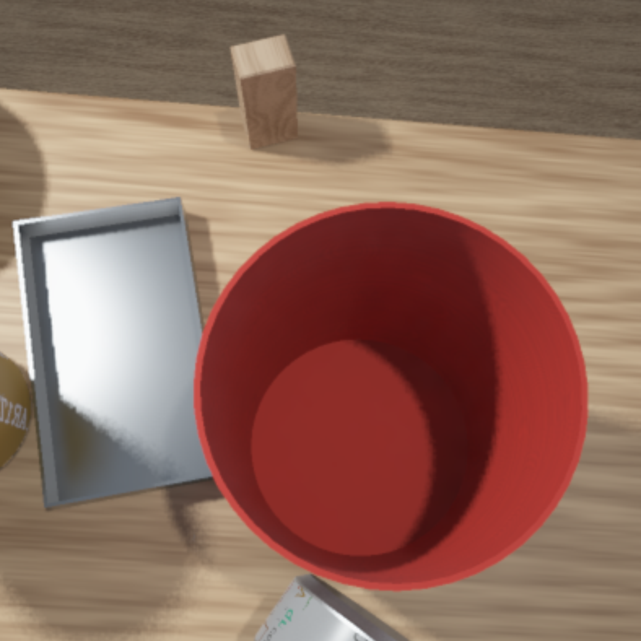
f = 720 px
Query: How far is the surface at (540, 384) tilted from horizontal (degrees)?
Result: approximately 89°
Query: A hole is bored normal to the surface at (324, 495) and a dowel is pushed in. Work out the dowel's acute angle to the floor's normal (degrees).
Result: approximately 0°
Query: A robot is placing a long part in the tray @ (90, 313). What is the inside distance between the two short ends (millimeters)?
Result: approximately 128 millimetres
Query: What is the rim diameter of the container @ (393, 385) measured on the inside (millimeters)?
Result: approximately 105 millimetres
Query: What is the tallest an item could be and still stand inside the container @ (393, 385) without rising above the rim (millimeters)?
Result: approximately 130 millimetres
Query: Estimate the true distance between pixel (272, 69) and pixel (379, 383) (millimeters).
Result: approximately 143 millimetres
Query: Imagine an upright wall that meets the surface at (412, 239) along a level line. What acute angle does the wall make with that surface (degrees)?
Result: approximately 1°
